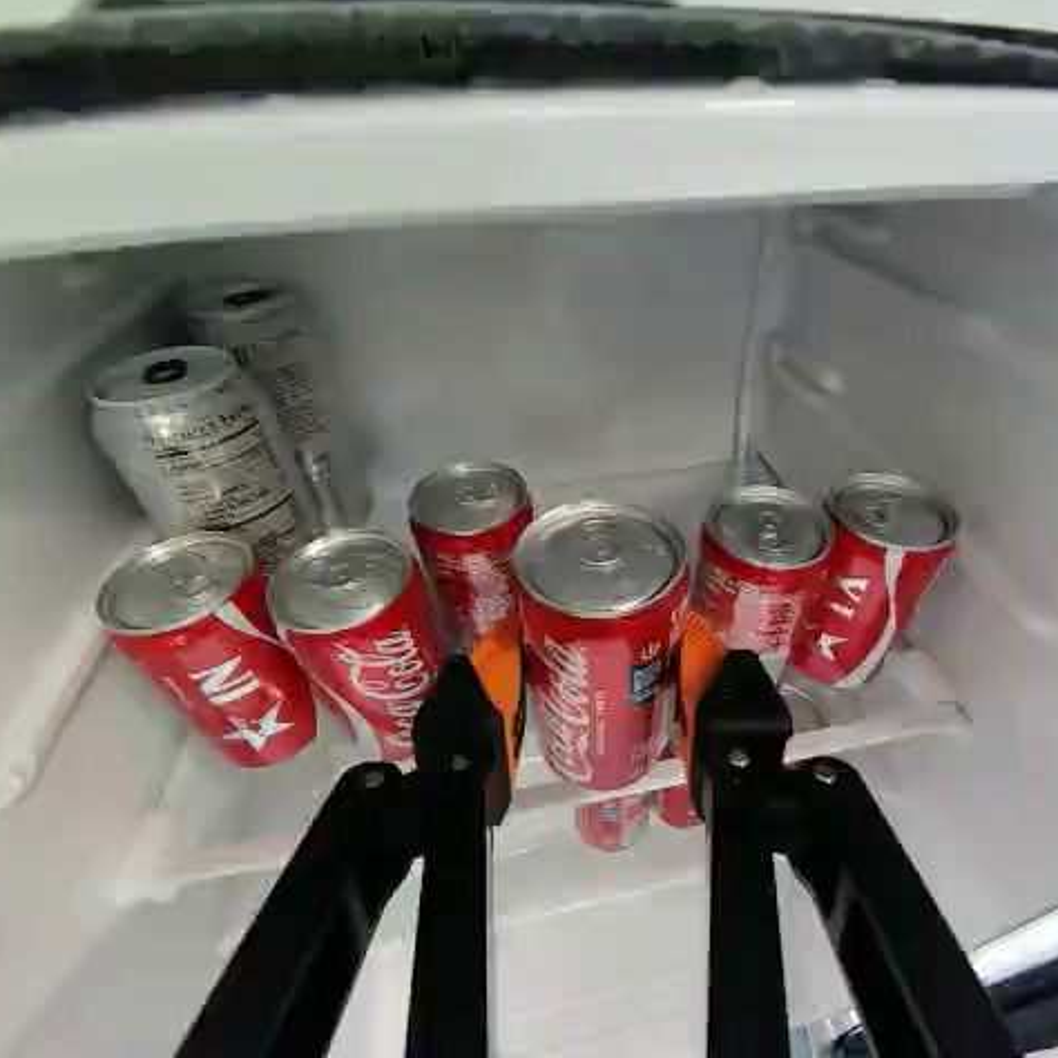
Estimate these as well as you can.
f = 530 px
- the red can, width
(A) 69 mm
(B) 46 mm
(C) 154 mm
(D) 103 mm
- B
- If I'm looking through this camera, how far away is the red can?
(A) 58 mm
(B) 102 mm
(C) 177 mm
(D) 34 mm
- C
